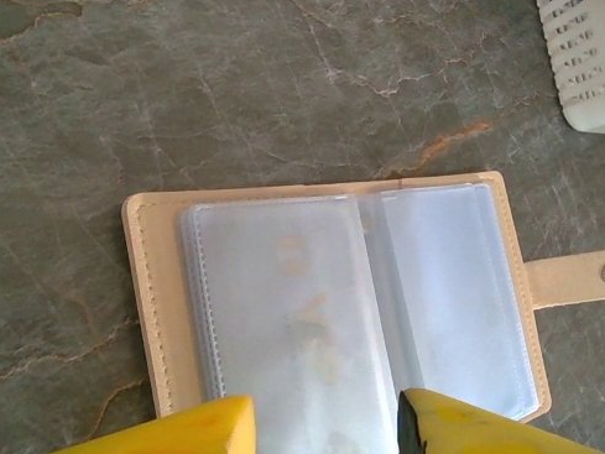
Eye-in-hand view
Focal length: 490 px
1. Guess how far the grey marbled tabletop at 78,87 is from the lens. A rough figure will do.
~5 inches
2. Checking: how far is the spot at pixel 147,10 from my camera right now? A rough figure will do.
~6 inches
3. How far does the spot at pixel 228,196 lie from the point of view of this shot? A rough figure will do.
~6 inches
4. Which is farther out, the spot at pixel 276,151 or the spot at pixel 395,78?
the spot at pixel 395,78
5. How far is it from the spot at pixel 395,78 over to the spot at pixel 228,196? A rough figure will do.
~4 inches
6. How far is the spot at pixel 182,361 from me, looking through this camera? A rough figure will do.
~5 inches
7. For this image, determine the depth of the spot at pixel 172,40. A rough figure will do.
~6 inches
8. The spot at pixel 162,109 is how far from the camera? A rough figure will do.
~6 inches
